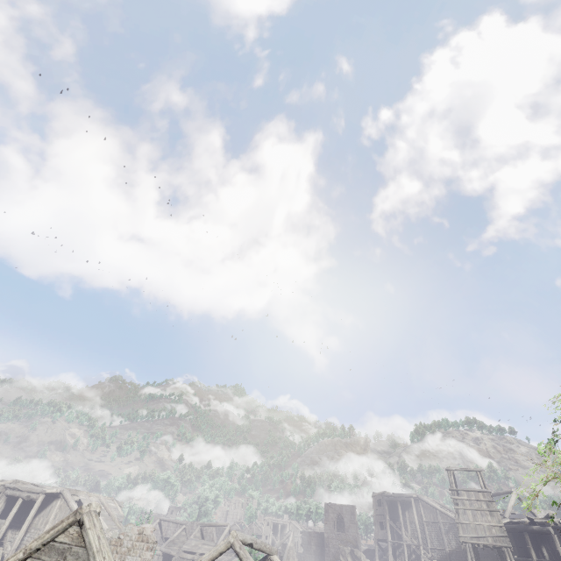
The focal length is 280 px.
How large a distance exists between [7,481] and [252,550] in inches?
1002

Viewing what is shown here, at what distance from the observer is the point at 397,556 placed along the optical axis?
4159 cm

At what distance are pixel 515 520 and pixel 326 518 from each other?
1484 inches

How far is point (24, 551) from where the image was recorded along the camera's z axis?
7.29 meters

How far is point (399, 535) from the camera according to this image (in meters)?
42.9

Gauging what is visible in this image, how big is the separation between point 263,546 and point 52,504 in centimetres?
2585

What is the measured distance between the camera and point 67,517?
755cm

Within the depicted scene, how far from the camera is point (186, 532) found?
4209 cm

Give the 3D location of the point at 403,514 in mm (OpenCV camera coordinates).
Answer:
(19291, 36729, 43938)

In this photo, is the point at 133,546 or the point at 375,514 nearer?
the point at 133,546

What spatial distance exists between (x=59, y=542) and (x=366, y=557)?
62.1 metres

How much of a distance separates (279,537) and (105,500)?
63053 mm

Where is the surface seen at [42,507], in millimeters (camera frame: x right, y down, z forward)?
(-23544, 22417, 27750)

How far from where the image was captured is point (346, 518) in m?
54.0

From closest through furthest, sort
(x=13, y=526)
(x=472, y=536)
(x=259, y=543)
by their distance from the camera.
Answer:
1. (x=259, y=543)
2. (x=472, y=536)
3. (x=13, y=526)

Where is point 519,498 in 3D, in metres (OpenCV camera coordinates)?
(28.61, 26.09, 33.59)

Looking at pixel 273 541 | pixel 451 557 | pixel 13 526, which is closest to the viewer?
pixel 13 526

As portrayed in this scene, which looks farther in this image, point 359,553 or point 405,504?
point 405,504

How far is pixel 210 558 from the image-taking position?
13.3 meters

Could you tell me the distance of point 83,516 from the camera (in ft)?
24.4

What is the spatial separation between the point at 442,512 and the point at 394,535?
826 cm

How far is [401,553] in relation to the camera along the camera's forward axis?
41.5m

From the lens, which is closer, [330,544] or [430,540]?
[430,540]
